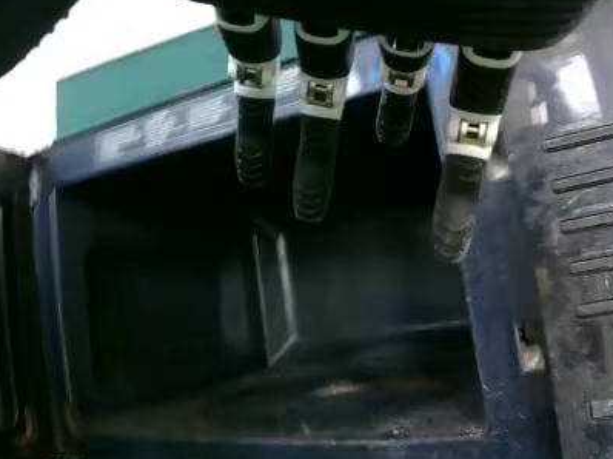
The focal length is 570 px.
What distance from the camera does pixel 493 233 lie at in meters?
0.260

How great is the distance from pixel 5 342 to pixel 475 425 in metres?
0.321

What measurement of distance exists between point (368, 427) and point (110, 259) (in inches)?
10.27

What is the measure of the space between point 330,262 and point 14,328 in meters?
0.336

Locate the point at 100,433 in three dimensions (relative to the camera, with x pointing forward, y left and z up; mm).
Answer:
(384, 146, -144)

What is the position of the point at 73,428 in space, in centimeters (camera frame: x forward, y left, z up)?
(40.0, 17.3, -14.8)

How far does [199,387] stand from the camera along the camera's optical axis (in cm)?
52.9

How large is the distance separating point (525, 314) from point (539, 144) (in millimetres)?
80

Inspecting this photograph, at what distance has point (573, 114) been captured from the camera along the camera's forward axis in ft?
0.724

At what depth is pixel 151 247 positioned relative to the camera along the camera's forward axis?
0.515 meters

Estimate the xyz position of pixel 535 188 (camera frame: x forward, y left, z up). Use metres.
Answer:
(0.228, -0.095, 0.016)

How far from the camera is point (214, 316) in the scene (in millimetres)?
584

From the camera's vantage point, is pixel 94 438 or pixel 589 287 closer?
pixel 589 287

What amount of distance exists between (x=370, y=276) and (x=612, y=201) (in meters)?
0.405

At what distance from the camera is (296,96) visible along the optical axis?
12.63 inches

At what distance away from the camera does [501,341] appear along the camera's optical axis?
258mm

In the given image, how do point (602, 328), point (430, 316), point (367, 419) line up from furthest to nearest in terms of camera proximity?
point (430, 316) → point (367, 419) → point (602, 328)

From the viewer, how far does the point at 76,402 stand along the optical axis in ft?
1.334

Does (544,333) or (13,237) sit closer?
(544,333)

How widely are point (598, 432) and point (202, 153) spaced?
0.277 metres

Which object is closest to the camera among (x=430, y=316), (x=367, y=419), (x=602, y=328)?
(x=602, y=328)

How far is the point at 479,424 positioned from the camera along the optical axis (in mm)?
269
